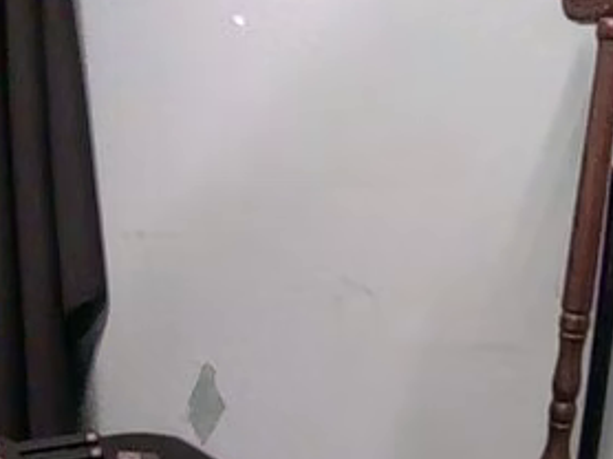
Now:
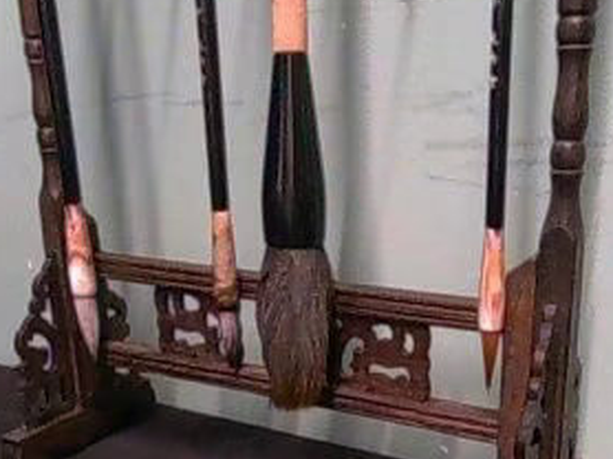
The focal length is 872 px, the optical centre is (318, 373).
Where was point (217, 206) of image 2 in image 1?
out of view
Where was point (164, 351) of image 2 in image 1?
out of view
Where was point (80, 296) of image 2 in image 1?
out of view
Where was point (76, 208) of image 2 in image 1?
out of view
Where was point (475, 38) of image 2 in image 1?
out of view
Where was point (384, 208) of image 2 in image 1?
out of view
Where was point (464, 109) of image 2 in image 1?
out of view
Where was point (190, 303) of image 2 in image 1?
out of view
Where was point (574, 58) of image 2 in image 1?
out of view
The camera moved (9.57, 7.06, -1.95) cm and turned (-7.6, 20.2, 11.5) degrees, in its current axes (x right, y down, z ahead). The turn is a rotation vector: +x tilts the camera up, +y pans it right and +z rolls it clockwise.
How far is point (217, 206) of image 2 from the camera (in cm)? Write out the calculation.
Same point in image 1: out of view, so can't triangulate
Depth by eye ≈ 36.4 cm
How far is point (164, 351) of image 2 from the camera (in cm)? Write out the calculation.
Same point in image 1: out of view, so can't triangulate
Depth by eye ≈ 42.6 cm
